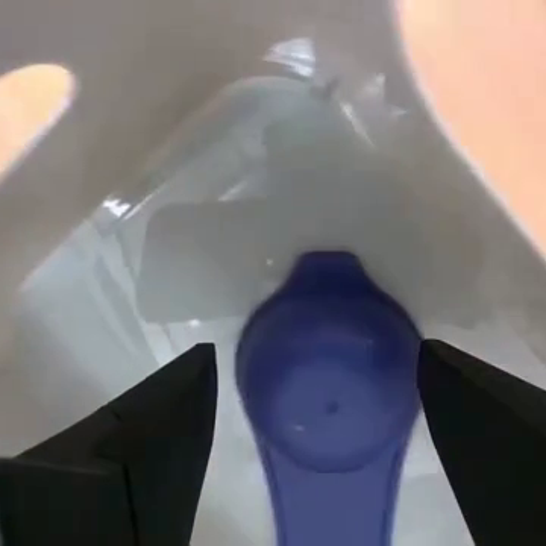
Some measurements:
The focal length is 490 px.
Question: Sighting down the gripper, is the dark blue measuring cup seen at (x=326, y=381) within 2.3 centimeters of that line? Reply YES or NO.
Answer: YES

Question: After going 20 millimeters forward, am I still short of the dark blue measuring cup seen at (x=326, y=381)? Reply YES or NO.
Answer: NO

